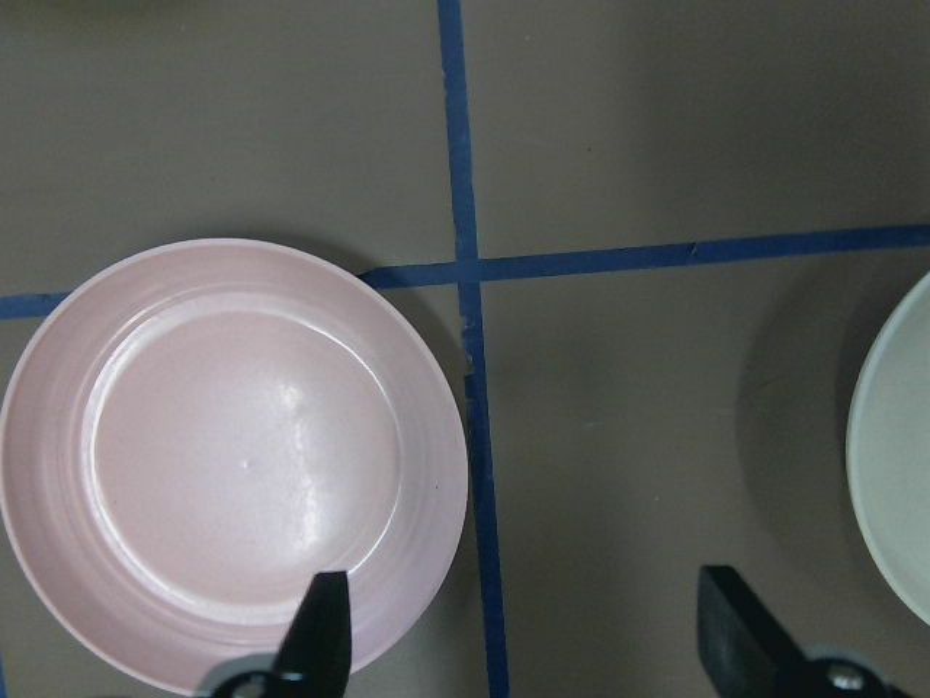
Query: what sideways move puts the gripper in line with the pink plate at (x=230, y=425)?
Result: Around 12.3 centimetres to the left.
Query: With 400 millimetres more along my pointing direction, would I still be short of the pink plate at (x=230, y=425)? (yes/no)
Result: No
